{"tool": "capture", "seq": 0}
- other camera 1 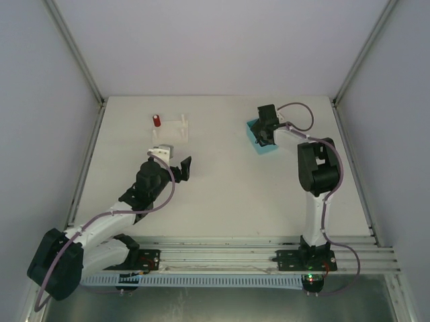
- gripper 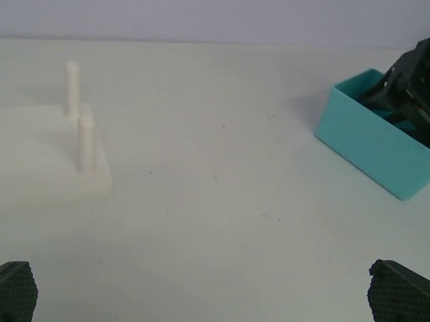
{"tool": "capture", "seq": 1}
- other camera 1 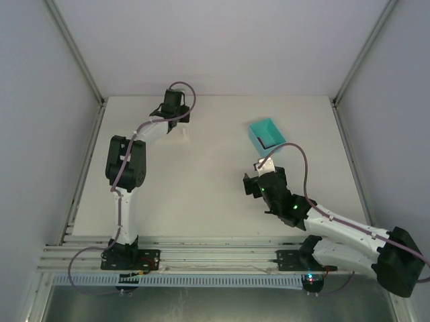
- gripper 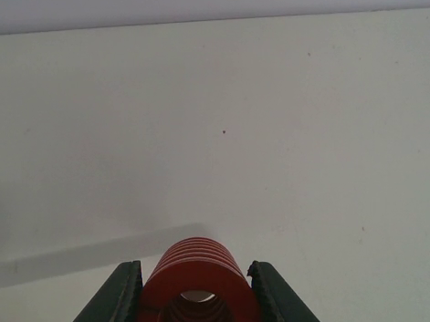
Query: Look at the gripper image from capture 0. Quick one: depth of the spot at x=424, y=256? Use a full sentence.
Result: The distance from the camera to the spot at x=424, y=256 comes out to 35.2 centimeters.
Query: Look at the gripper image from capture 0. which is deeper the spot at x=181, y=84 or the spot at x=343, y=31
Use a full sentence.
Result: Of the spot at x=181, y=84 and the spot at x=343, y=31, the one with the larger depth is the spot at x=343, y=31.
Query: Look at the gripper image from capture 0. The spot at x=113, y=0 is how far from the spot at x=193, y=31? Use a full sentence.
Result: Going straight from the spot at x=193, y=31 to the spot at x=113, y=0 covers 13.2 centimeters.
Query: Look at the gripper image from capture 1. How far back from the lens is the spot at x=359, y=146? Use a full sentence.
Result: The z-distance from the camera to the spot at x=359, y=146 is 22.4 centimeters.
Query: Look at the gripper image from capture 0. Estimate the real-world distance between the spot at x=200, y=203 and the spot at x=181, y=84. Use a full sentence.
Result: The spot at x=181, y=84 lies at a distance from the spot at x=200, y=203 of about 19.9 centimeters.
